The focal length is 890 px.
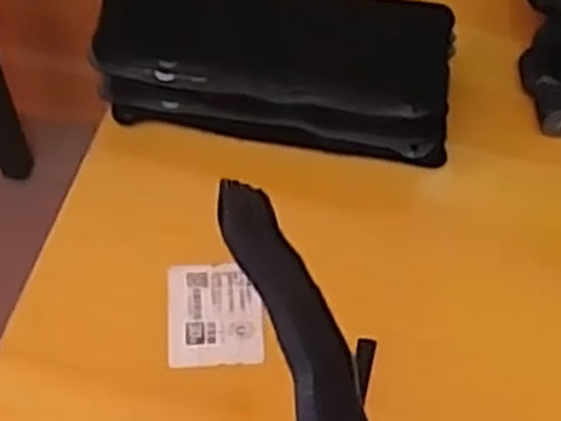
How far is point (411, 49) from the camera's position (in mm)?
520

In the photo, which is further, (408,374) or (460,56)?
(460,56)

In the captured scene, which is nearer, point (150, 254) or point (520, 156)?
point (150, 254)

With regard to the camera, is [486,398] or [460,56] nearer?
[486,398]

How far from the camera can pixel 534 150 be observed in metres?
0.545

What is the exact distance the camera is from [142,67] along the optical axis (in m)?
0.511

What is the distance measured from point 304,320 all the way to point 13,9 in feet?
2.415

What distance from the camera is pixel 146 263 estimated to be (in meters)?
0.478

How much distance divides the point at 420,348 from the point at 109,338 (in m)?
0.164

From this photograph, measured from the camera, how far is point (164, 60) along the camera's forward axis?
515 mm

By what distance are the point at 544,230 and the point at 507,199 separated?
2.9 centimetres

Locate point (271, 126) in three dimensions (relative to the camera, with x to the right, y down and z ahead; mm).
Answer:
(-5, -50, 526)

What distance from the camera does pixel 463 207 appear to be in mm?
527

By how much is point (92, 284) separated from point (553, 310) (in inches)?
9.90

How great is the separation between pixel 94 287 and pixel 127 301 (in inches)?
0.75

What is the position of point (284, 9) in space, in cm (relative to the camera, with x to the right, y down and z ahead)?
(0.3, -11.8, 52.5)

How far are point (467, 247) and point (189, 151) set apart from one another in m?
0.171

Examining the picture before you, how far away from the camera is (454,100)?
0.560 metres

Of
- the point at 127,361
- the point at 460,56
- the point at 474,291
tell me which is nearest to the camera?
the point at 127,361

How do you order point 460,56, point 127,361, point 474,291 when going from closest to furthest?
point 127,361 < point 474,291 < point 460,56

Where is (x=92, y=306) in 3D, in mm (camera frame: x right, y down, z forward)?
(-98, 50, 460)

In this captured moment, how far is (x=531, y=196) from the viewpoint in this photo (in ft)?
1.742

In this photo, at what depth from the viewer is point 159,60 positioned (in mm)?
515
